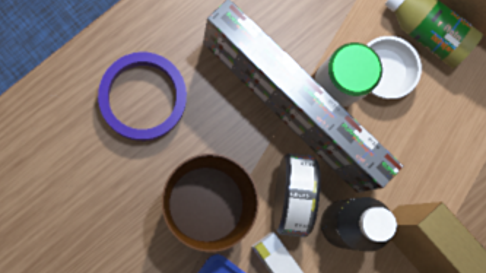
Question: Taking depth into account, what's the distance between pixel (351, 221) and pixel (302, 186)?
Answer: 6 cm.

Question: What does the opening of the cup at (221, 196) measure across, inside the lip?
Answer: 9 cm.

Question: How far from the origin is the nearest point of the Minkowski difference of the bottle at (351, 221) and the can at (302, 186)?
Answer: 2 cm.

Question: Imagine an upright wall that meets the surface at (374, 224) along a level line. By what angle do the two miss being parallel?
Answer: 90 degrees.

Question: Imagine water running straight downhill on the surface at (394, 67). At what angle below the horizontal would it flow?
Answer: 0 degrees.

